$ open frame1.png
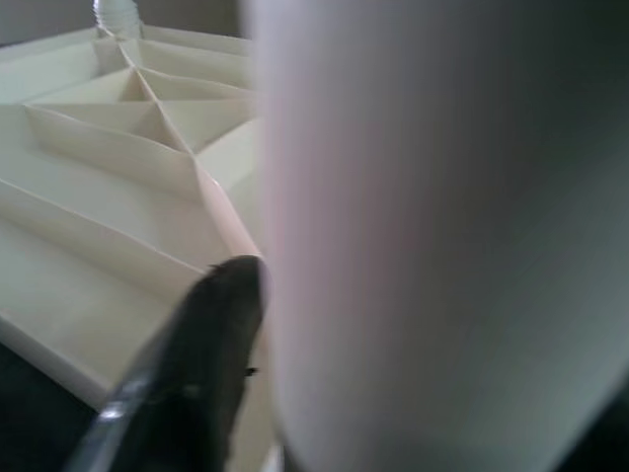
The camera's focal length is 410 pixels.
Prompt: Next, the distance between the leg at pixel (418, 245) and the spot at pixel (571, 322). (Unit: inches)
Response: 1.1

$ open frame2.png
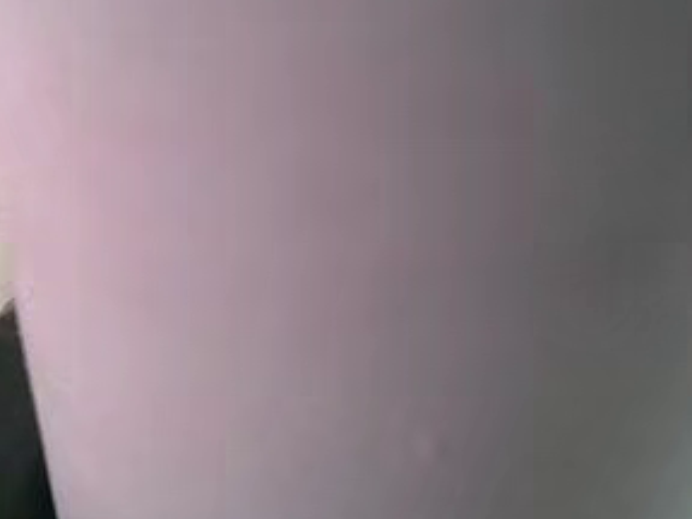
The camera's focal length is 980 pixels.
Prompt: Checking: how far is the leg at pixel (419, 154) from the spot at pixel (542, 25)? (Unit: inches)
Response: 0.3

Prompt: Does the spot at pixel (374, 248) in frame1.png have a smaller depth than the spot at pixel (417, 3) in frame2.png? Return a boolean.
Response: false

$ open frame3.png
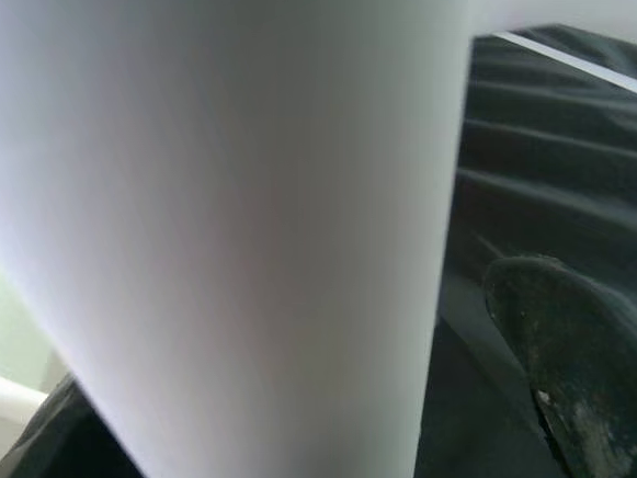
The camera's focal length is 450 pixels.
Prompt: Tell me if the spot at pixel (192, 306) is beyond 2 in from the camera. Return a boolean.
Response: true

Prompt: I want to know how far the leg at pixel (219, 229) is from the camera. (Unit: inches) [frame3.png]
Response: 3.0

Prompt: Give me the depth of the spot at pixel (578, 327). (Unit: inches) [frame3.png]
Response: 2.9

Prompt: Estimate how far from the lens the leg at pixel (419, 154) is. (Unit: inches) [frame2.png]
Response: 1.9

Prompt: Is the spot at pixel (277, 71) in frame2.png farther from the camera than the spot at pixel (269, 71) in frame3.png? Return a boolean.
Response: false

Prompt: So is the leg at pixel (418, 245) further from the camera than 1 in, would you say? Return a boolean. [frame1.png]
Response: true

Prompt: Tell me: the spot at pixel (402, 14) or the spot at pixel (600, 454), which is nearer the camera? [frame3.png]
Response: spot at pixel (600, 454)

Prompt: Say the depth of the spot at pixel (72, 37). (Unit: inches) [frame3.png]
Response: 3.2

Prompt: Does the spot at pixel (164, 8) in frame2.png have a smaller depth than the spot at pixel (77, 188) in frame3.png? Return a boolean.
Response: true

